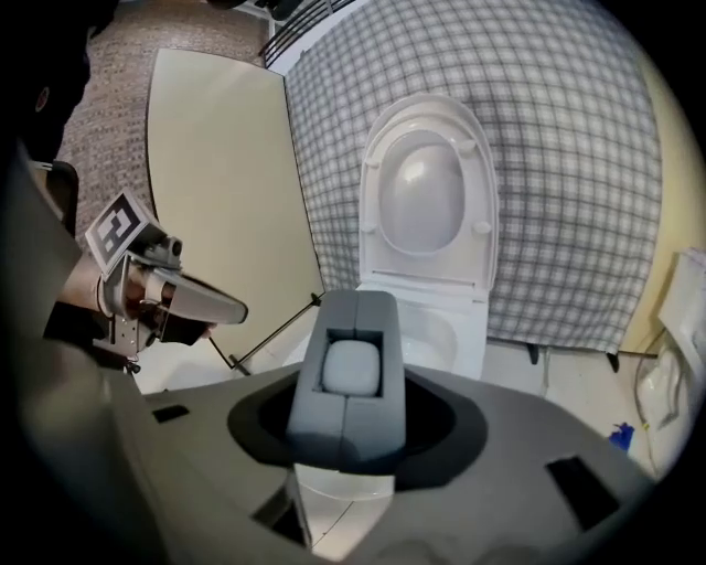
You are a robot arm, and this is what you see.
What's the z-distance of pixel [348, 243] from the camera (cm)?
Close to 97.3 centimeters.
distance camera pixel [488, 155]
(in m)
That's 0.260 meters.
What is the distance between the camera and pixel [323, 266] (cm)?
126.8 centimeters or so.
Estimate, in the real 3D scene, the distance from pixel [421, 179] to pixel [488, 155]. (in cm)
Around 18.5 centimeters, point to point.
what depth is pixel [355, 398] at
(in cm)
I'd say 6.2 centimeters.
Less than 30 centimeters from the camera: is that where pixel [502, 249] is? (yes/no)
no
